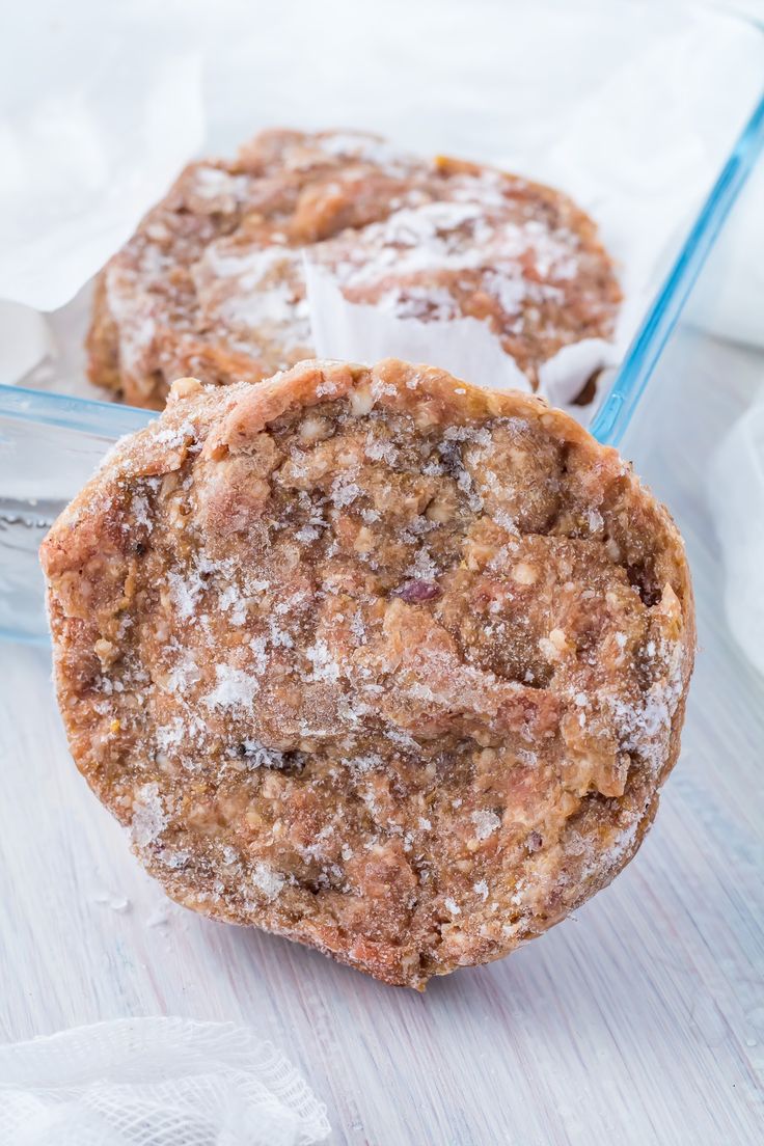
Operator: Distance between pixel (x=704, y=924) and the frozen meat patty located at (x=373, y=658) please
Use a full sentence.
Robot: Between pixel (x=704, y=924) and the frozen meat patty located at (x=373, y=658), the distance is 84mm.
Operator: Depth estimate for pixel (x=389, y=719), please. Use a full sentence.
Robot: Pixel (x=389, y=719) is at a depth of 319mm.
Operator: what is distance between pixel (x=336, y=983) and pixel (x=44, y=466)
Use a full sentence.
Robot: The distance of pixel (x=336, y=983) from pixel (x=44, y=466) is about 106mm.
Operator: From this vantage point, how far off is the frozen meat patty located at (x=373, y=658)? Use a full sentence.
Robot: From the viewpoint of this photo, the frozen meat patty located at (x=373, y=658) is 316mm away.
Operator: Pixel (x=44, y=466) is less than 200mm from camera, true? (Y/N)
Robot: N.
